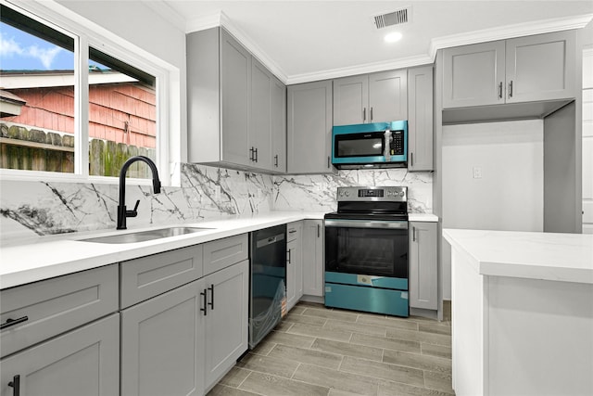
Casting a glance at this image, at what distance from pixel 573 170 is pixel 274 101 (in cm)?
276

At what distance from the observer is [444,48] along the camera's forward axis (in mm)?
2680

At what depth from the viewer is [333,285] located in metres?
2.95

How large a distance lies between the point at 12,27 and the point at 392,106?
2.87 m

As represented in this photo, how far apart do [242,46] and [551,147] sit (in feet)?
9.79

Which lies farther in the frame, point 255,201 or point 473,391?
point 255,201

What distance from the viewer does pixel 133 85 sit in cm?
211

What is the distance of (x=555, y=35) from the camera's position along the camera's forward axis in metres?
2.43

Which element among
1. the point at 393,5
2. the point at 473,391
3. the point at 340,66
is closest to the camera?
the point at 473,391

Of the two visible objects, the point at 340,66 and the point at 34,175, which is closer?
the point at 34,175

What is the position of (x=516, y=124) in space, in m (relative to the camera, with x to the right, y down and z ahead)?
(2.22, -0.74, 3.00)

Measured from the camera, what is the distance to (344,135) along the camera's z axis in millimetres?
3182

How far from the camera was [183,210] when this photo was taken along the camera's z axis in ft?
7.68

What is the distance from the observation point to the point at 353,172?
11.6ft

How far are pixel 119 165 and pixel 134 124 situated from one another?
0.33 m

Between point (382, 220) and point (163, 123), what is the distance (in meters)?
2.03

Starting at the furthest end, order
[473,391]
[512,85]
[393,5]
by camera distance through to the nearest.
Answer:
1. [512,85]
2. [393,5]
3. [473,391]

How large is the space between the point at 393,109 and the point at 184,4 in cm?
208

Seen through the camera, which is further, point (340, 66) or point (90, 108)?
point (340, 66)

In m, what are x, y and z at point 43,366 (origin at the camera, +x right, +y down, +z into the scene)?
(-0.73, 0.48, 0.85)

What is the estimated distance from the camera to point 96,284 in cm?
101

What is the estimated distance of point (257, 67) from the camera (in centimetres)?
279

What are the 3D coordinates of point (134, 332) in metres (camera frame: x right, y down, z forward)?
(-0.62, 0.52, 1.15)
